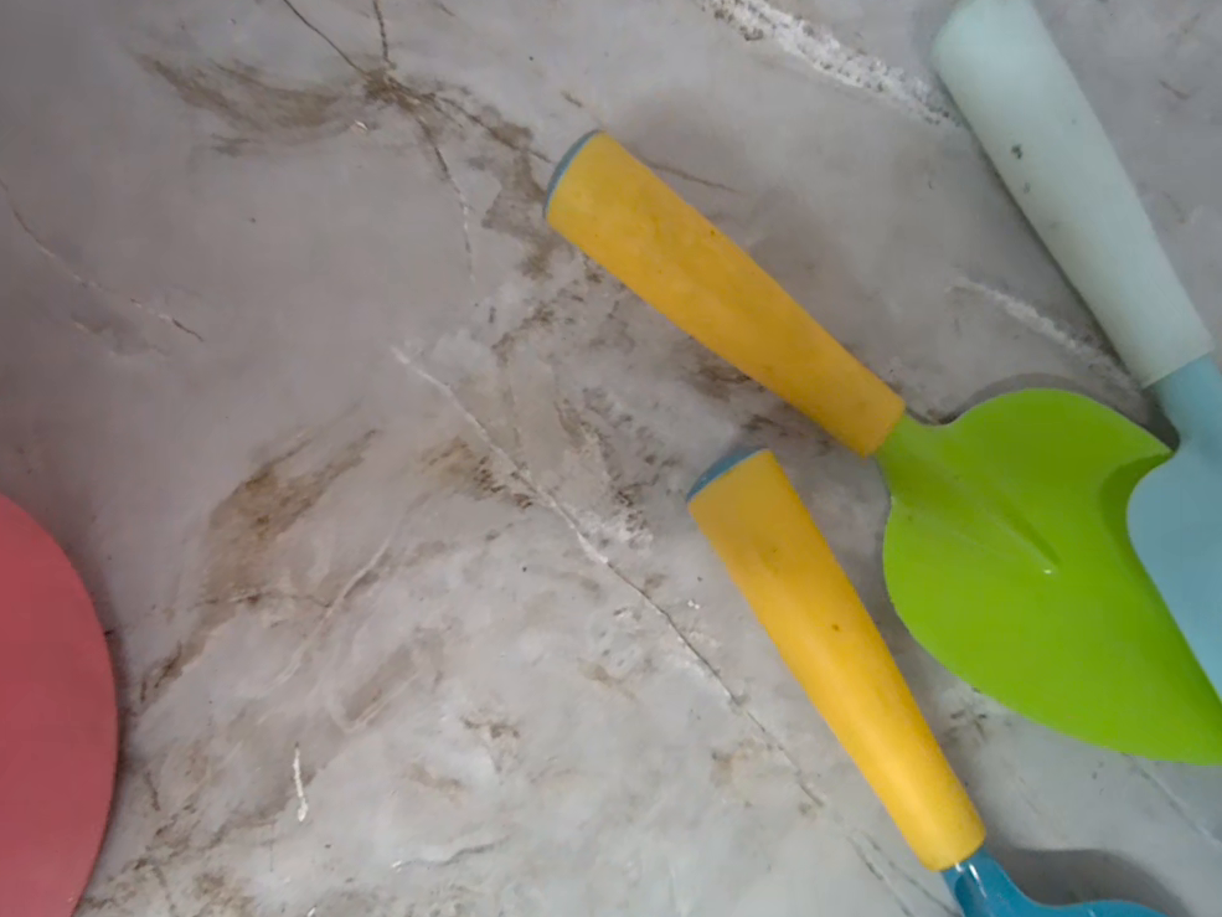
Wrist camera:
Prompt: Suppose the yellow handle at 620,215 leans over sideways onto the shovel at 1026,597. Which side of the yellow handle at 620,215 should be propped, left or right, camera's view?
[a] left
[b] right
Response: b

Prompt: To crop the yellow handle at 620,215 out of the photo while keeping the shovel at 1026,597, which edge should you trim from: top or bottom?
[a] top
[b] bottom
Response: a

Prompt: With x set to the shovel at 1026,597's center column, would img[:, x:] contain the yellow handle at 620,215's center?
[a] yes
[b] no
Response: b

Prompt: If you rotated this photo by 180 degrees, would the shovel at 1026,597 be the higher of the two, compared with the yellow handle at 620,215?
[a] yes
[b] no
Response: a

